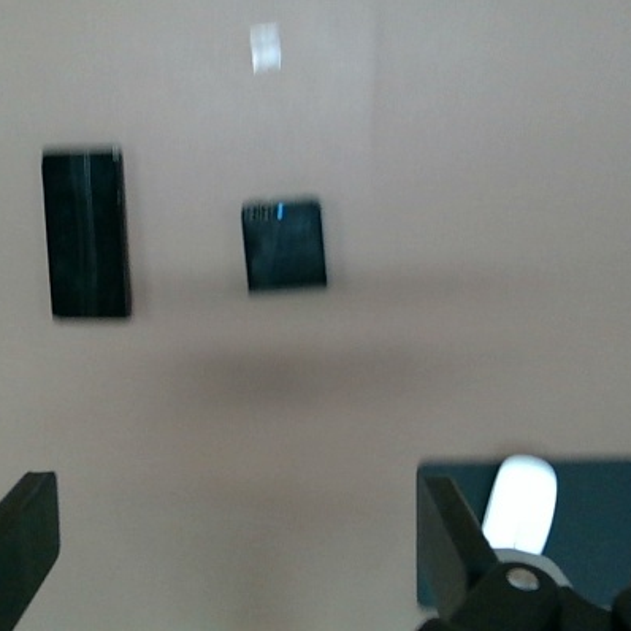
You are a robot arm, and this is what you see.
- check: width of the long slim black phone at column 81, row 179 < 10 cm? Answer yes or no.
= yes
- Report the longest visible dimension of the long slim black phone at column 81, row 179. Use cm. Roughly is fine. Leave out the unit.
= 15
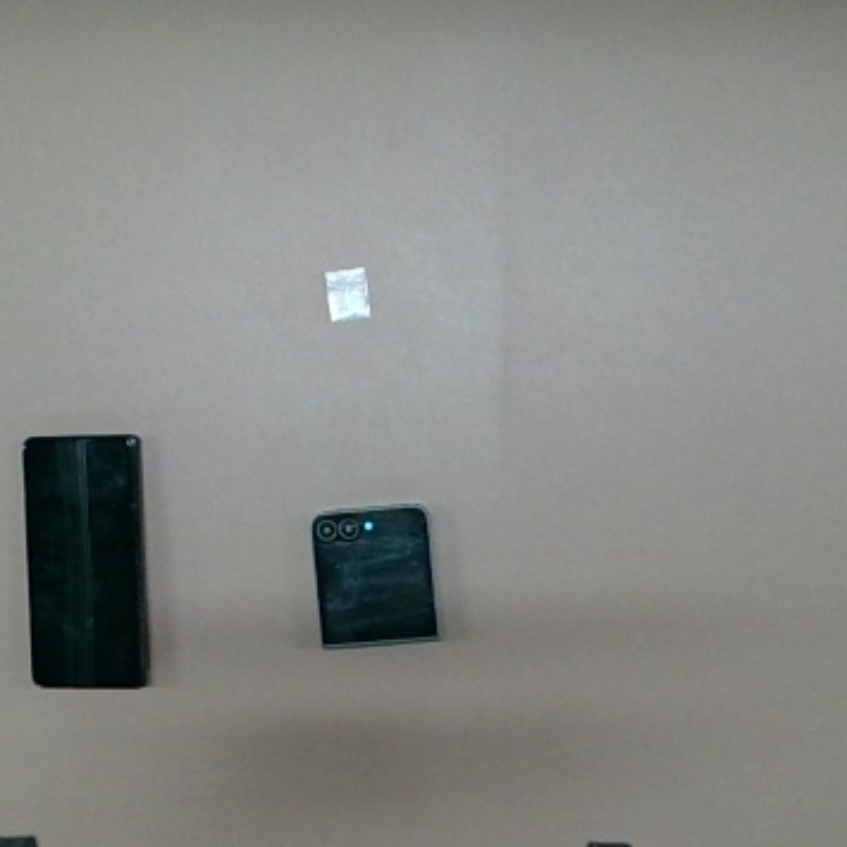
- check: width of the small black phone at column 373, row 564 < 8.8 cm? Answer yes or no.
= yes
